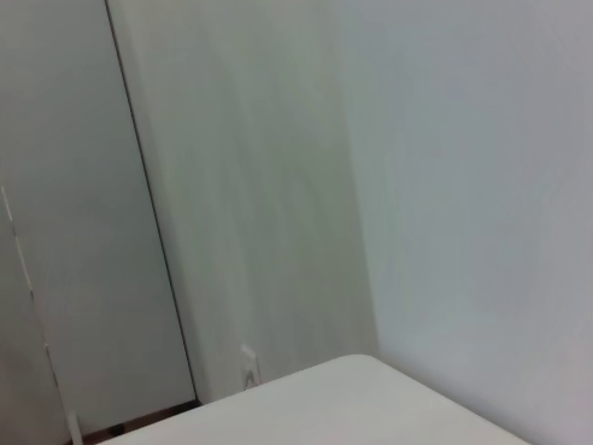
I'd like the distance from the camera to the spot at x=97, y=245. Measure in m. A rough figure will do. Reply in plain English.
The camera is separated from the spot at x=97, y=245 by 2.2 m.
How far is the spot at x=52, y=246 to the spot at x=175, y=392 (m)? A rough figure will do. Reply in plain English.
The spot at x=52, y=246 and the spot at x=175, y=392 are 0.6 m apart.
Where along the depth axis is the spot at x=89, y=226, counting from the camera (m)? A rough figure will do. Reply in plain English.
The spot at x=89, y=226 is at a depth of 2.2 m.
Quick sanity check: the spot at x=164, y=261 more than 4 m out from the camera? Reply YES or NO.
NO.
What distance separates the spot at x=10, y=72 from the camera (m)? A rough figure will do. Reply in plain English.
The depth of the spot at x=10, y=72 is 2.0 m.
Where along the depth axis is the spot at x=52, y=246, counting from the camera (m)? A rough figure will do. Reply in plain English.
The spot at x=52, y=246 appears at a camera distance of 2.2 m.
